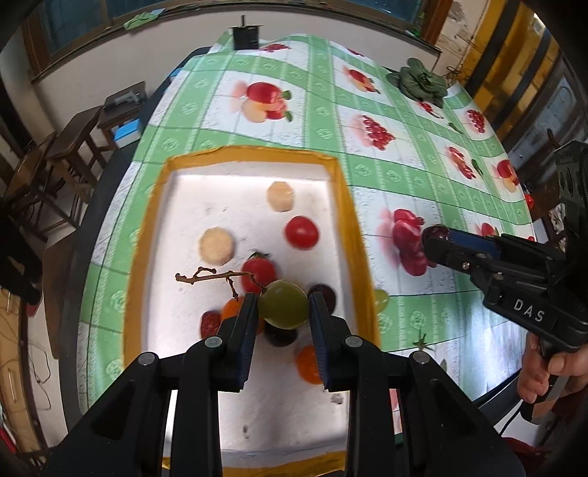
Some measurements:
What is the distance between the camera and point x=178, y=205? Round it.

22 cm or so.

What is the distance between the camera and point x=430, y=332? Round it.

20 cm or so.

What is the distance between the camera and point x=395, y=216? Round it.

25 cm or so.

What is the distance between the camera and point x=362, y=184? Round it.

27 cm or so.

